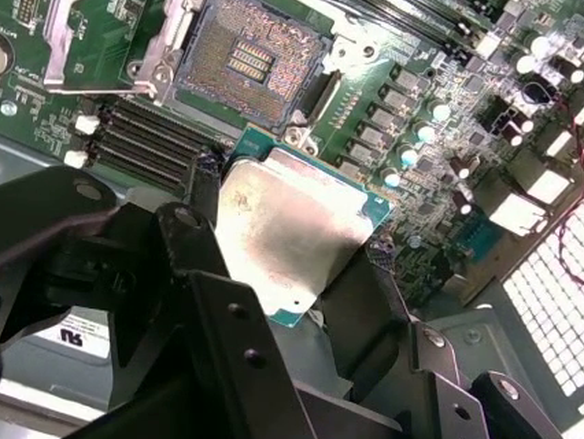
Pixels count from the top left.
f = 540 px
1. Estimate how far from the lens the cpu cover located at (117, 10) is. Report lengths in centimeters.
25 cm.
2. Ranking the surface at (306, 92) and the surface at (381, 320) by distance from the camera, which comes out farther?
The surface at (306, 92).
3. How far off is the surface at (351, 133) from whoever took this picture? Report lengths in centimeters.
28 cm.
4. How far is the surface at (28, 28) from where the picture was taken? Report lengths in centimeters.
25 cm.
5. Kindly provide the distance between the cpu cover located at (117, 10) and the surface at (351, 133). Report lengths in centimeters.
13 cm.
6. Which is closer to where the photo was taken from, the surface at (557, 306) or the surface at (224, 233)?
The surface at (224, 233).
